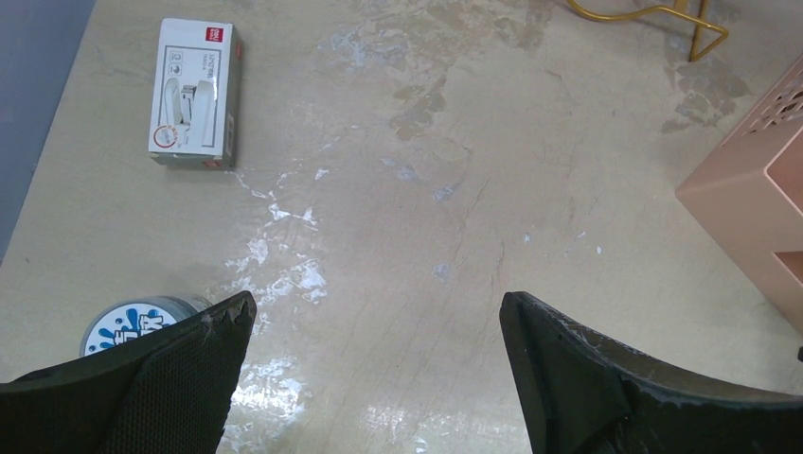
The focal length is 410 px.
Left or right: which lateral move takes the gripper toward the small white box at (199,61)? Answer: Left.
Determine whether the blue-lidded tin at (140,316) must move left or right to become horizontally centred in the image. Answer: Right.
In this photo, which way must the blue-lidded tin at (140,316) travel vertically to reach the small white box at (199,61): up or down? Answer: Up.
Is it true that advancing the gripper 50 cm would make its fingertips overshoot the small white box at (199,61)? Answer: Yep.
